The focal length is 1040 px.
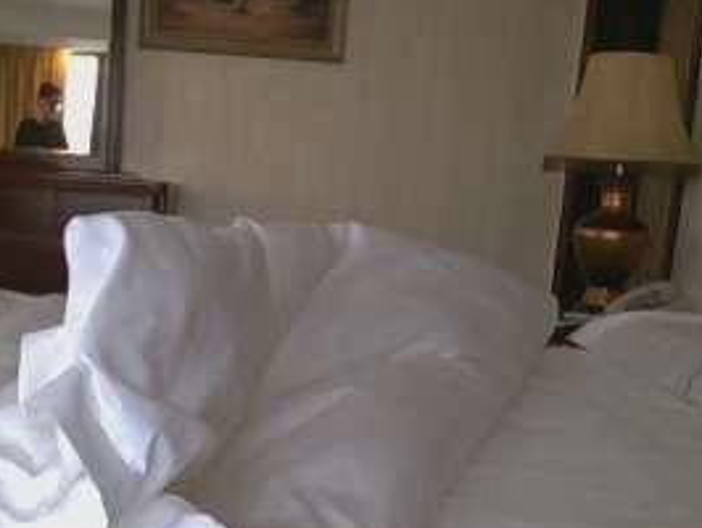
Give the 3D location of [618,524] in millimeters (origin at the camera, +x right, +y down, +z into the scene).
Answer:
(275, 268, 1057)

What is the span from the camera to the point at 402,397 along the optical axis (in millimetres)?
1048

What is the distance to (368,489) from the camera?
843 millimetres

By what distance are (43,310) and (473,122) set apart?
2691 mm

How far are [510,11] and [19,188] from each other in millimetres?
2016

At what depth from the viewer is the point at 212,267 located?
2.382 feet

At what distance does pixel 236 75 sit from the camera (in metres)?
4.20

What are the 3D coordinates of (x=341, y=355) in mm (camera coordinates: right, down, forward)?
(-10, 98, 1102)

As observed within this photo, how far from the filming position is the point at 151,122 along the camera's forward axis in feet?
13.71

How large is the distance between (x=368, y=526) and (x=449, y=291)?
24.82 inches

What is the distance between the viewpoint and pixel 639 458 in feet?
4.54

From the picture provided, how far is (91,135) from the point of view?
162.30 inches

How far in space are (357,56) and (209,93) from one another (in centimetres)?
59.8

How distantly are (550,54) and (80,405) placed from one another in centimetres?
396.6

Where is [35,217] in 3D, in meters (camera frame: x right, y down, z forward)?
(-1.119, -0.160, 3.693)

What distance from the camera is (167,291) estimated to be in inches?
25.12

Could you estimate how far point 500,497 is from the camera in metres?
1.12

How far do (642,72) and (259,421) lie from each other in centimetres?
229.9
